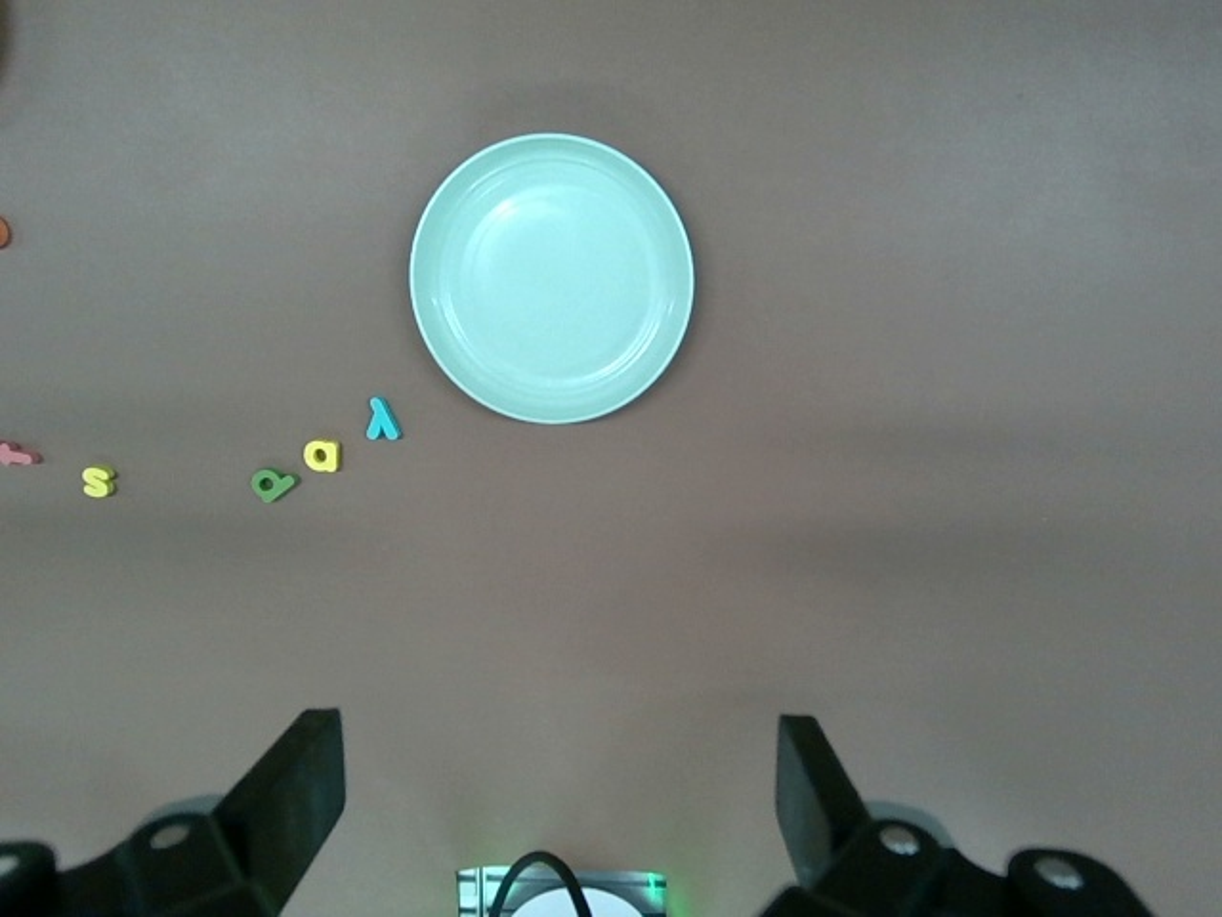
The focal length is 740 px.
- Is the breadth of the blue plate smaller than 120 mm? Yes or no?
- no
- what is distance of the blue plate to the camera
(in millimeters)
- It's about 533 mm away.
